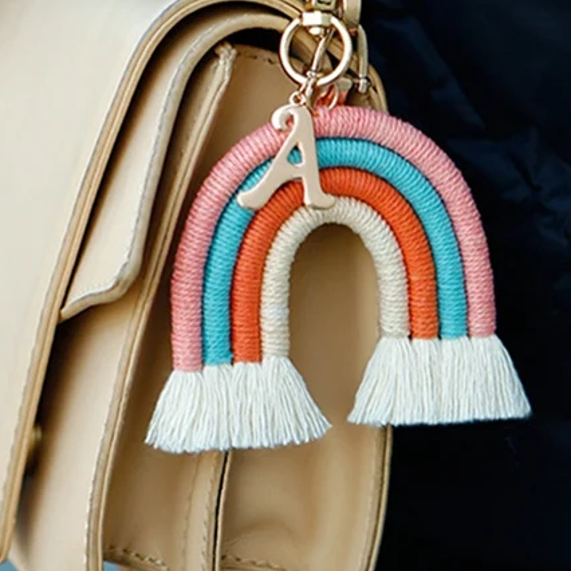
(1) I want to know how far the handbag flap is from the camera. Give it in centimeters. A rough figure will do. Don't use digits.
Solution: Sixty centimetres.
(2) Determine whether point [402, 413] is positioned at a distance of less than 30 centimetres from the camera.
Solution: No.
(3) What depth does the camera see the gold letter a charm at, in centimeters? A rough figure will do. Don't use digits.
Solution: Fifty-two centimetres.
(4) How far into the scene is the macrame rainbow keychain, counting from the camera, in centimeters? A rough figure will do. Don't use digits.
Solution: Fifty-two centimetres.
(5) How far is it from the gold letter a charm at pixel [286, 164] over to the white tassel at pixel [236, 409], in centimeters? A rough figure will do. Don't use digits.
Solution: Six centimetres.
